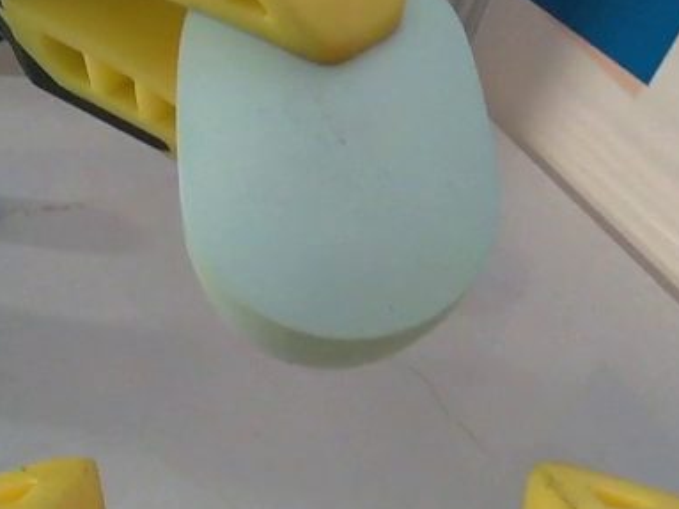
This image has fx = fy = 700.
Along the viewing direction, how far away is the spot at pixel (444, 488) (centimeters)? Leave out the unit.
42.1

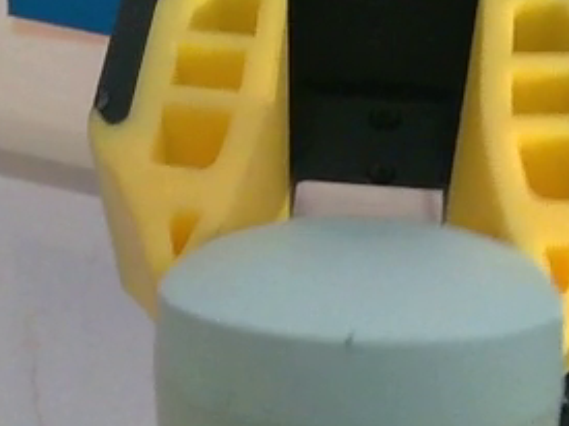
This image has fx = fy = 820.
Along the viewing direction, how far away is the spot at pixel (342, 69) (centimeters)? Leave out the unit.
16.5

